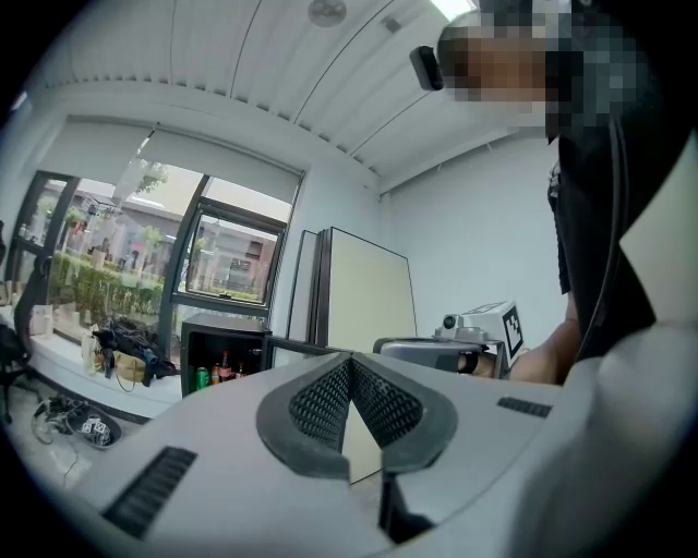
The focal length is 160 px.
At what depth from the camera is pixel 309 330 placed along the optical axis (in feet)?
3.659

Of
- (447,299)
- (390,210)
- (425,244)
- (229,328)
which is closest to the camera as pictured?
(229,328)

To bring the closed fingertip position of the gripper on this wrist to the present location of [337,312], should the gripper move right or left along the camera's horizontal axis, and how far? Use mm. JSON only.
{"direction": "left", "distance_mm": 80}

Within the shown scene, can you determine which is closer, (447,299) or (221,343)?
(221,343)

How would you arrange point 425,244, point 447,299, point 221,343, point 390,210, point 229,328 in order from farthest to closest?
point 390,210 > point 425,244 > point 447,299 > point 221,343 > point 229,328

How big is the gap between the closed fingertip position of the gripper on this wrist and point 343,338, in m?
0.910

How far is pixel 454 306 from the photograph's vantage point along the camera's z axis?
118.2 cm

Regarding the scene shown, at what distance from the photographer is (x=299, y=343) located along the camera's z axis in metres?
0.607

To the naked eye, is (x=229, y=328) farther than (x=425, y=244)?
No

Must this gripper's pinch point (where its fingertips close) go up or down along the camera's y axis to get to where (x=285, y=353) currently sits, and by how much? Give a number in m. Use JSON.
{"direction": "down", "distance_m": 0.278}

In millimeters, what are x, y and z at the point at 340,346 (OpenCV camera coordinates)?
(-51, 419, 935)

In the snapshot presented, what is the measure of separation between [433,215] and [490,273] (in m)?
0.776

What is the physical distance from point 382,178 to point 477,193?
1215 mm

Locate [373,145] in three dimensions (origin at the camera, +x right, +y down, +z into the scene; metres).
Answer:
(0.262, -1.417, 1.503)

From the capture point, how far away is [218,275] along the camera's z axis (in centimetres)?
125.0

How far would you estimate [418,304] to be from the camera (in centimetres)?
144.4

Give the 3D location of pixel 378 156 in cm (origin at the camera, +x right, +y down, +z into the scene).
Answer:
(34.2, -138.2, 164.3)

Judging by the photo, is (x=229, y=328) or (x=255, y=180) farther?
(x=255, y=180)

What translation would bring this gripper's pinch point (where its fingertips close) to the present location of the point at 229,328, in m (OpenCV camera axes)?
(-0.517, 0.172, 0.483)

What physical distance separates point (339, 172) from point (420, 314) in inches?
67.96

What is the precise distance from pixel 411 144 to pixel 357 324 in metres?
1.832

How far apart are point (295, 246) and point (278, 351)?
2.976 feet

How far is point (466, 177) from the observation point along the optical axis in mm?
1228

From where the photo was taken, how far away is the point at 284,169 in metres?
1.520

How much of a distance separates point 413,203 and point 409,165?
48.3cm

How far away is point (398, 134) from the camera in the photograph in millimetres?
1315

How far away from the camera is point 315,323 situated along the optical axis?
1057 millimetres
